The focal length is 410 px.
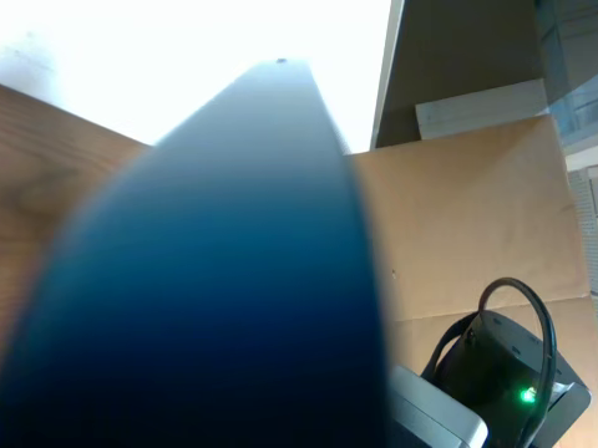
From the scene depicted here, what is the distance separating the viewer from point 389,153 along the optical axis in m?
0.926

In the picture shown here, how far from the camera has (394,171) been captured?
3.031ft

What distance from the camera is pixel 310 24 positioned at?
384 millimetres

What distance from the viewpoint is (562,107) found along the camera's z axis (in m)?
2.790

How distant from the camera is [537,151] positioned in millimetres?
869

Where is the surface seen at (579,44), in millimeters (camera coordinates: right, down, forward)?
(1776, -1138, 2546)

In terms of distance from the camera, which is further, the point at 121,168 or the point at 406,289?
the point at 406,289

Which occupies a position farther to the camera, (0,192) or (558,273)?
(558,273)

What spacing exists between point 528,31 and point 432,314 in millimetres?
636

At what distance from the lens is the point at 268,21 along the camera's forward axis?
14.16 inches

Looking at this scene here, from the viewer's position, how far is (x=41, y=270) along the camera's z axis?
37.3 cm

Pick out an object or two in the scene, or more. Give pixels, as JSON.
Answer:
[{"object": "phone", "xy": [206, 274]}]

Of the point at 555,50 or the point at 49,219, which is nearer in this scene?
the point at 49,219

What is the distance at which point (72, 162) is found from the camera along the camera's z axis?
1.455 feet

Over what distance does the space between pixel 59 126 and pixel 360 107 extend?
1.532ft

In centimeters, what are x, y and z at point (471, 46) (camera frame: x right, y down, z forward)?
(36.6, -37.6, 85.5)

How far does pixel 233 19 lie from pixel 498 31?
0.731 metres

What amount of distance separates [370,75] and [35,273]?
0.463m
